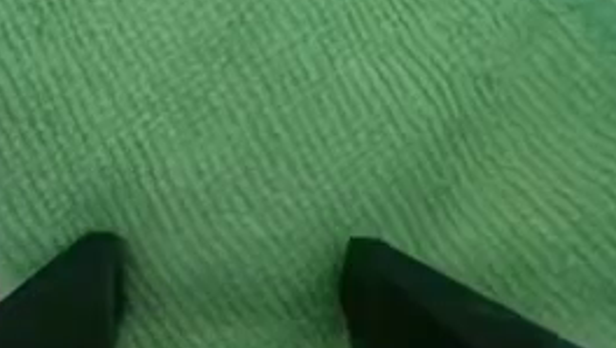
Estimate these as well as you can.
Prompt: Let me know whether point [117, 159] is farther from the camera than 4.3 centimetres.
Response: Yep.

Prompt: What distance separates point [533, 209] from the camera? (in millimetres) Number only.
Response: 125

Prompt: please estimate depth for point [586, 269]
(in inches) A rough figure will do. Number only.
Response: 5

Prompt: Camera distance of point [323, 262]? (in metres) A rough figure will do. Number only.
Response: 0.11

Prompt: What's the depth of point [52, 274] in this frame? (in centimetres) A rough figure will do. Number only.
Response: 9

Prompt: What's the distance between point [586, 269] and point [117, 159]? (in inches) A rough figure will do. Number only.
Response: 3

